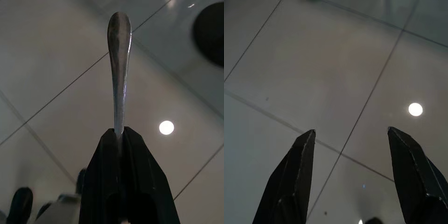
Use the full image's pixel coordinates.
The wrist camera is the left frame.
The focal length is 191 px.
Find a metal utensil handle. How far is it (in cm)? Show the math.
Location: (119, 55)
Opposite edges: (119, 12), (119, 137)
Size in pixels = 137 − 12 = 125 px
Physical size ≈ 6.9 cm
Distance from the camera = focal length × physical size / size in pixels = 191 × 6.9 / 125 = 10.5 cm
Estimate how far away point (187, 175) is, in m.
0.71
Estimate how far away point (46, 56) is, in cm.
85.1
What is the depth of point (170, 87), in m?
0.86
